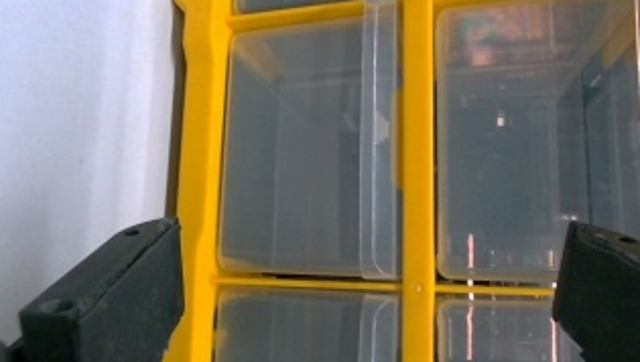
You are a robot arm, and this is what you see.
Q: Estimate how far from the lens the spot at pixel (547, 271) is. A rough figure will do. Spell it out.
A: sixteen centimetres
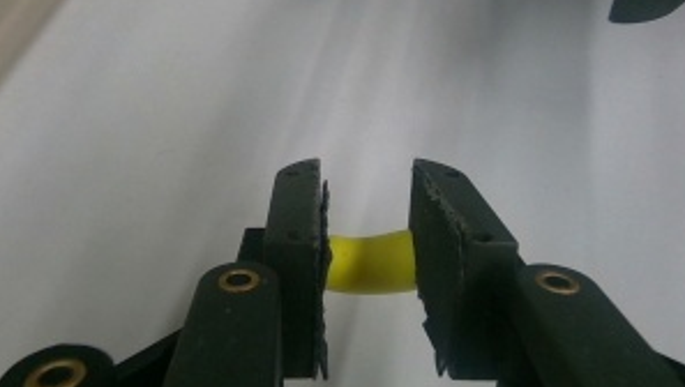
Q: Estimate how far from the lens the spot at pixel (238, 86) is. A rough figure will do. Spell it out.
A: sixteen centimetres
